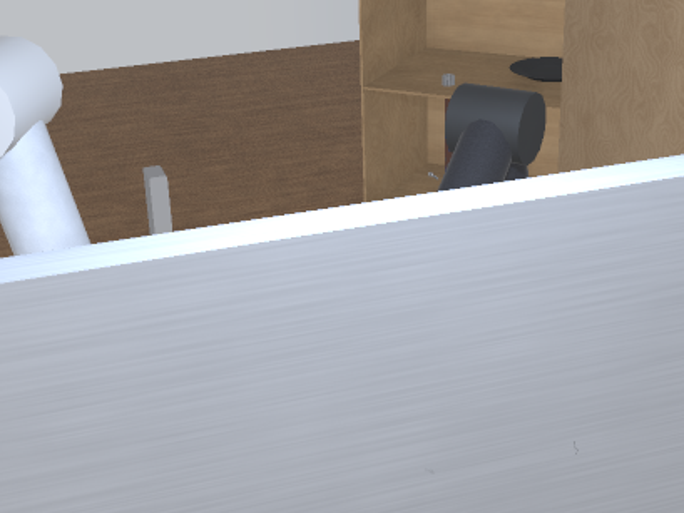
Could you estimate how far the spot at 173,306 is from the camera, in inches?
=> 16.0
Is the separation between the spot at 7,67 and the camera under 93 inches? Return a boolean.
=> True
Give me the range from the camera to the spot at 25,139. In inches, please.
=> 42.6
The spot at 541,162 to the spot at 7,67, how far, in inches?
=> 69.2
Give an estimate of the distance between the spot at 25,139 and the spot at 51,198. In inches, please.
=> 2.2
